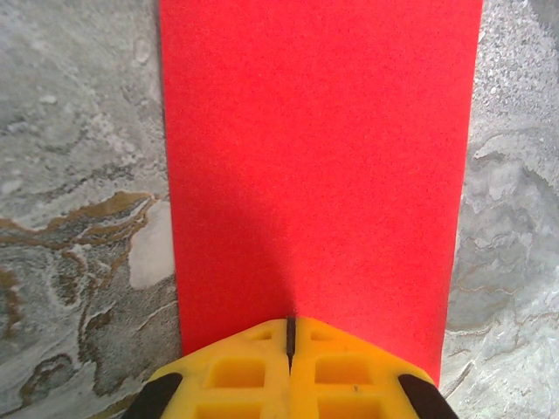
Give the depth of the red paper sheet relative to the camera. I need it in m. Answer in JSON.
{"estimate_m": 0.09}
